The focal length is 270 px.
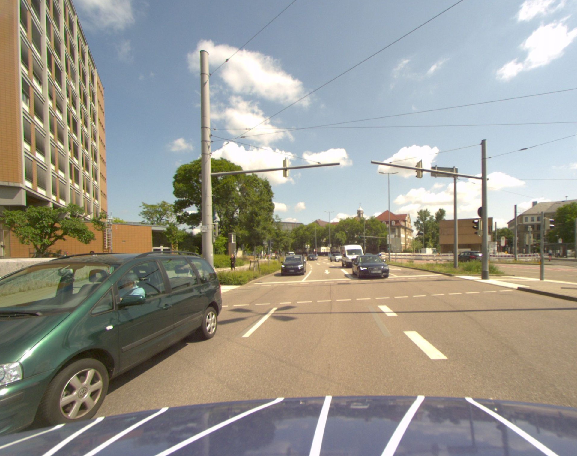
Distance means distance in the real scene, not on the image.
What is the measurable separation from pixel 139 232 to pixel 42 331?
35584 mm

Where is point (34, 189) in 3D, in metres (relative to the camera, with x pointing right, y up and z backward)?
(-24.38, 3.45, -31.58)

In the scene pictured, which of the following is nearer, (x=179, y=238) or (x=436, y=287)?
(x=436, y=287)

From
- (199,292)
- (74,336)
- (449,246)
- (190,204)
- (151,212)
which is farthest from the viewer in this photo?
(151,212)

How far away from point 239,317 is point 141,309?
4517 mm

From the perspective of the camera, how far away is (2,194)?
2794 cm

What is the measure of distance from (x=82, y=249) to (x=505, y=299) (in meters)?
37.9

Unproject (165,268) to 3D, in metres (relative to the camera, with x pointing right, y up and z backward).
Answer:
(-1.96, -0.69, -4.79)

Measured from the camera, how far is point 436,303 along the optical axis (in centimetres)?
818

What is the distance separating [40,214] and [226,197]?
99.3 feet

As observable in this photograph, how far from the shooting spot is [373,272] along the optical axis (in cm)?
1541

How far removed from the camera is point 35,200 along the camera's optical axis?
3282cm

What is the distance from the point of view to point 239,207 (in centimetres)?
5937

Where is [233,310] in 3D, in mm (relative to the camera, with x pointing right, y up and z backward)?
(-1738, -2742, -9097)

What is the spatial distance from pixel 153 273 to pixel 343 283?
43.2 ft

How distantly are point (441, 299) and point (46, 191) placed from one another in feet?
134

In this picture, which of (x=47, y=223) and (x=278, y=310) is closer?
(x=278, y=310)

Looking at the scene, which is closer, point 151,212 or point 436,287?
point 436,287

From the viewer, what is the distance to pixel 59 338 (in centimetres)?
289

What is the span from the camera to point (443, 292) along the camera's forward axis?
1026cm

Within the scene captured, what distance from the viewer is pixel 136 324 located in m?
3.67

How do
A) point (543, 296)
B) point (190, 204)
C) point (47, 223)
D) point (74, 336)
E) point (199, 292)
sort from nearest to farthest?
point (74, 336) < point (199, 292) < point (543, 296) < point (47, 223) < point (190, 204)

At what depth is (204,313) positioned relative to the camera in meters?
5.28
